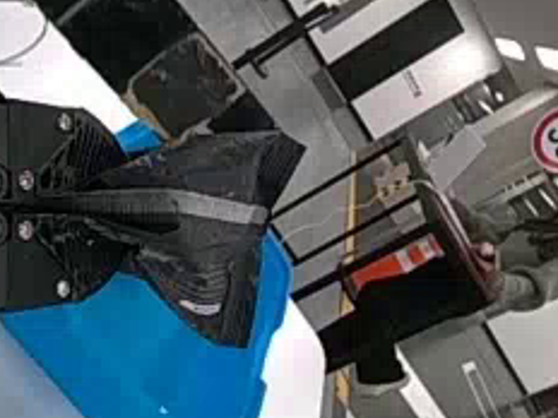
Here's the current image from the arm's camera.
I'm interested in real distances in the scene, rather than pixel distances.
The vector from the point at 371,54 to the point at 251,363 has a length of 6.1 meters.
The nearer to the camera, of the point at 102,92 and the point at 450,234, is the point at 102,92.
In this photo, of the point at 345,299 and the point at 371,54, the more distant one is the point at 371,54.
Between the point at 169,373 and the point at 542,198, the distance is 6.2 meters.
The camera is separated from the point at 251,363 by 0.5 meters.
From the camera's viewpoint, the closer of the point at 169,373 and the point at 542,198 is the point at 169,373.
